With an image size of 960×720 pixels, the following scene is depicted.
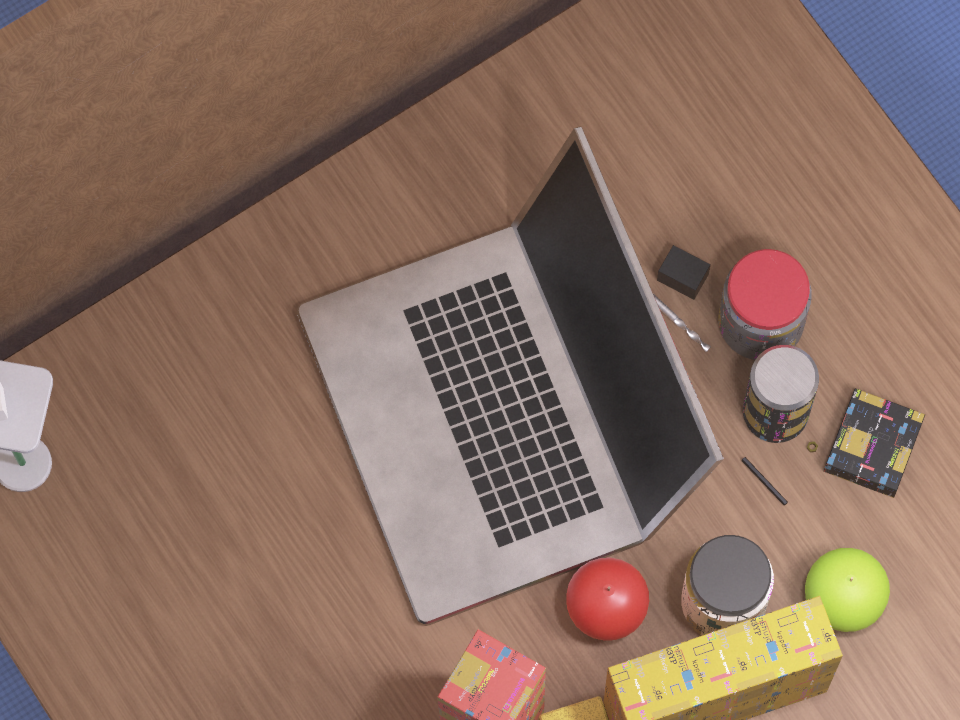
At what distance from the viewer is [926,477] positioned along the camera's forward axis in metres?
3.255

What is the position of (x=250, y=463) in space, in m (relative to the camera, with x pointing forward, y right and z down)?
(3.267, -0.228, 0.103)

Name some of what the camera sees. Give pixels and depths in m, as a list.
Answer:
- block [683, 272]: 3.290 m
- box [874, 443]: 3.237 m

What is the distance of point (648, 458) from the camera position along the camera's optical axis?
3167 mm

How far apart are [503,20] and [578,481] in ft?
1.686

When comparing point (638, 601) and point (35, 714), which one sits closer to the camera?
point (638, 601)

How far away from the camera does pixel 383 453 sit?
3256 millimetres

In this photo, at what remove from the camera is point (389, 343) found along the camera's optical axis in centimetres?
329.0

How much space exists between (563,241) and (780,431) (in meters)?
0.282

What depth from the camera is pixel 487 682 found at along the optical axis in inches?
117.69

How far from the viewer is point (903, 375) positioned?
3.287 meters

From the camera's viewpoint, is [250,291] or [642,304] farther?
[250,291]

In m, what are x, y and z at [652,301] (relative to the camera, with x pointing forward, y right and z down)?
(3.084, 0.162, -0.055)

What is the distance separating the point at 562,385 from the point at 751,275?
223mm

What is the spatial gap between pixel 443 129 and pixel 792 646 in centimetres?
68.5

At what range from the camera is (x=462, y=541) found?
3.228 meters

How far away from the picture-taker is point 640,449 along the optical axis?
3.179 metres

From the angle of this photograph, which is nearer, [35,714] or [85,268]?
[85,268]
